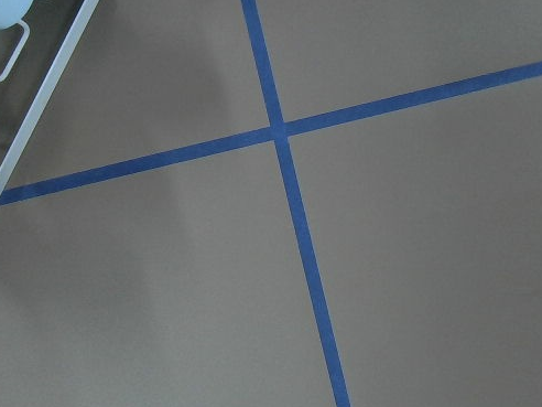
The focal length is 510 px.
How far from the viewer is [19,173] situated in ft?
1.25

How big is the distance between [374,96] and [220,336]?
0.20m

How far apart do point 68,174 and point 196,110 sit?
0.338 feet

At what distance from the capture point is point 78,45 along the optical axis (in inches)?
14.98

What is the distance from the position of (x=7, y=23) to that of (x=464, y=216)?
310 mm

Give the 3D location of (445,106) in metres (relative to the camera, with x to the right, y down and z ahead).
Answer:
(0.124, -0.069, 0.361)

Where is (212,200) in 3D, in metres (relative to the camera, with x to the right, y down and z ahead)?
(-0.042, -0.002, 0.373)

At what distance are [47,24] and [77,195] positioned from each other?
12.2 centimetres

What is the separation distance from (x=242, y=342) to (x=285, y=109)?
6.71 inches

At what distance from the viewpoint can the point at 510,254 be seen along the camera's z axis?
14.02 inches

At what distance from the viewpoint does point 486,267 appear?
357 mm

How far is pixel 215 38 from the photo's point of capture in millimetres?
374

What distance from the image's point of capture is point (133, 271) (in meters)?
0.38

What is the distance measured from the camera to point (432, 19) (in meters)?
0.36

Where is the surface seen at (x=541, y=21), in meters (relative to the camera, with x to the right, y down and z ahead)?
(0.191, -0.128, 0.357)

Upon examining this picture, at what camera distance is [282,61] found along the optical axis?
370mm

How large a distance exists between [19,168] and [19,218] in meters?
0.04

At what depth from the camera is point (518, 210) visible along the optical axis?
1.169 feet
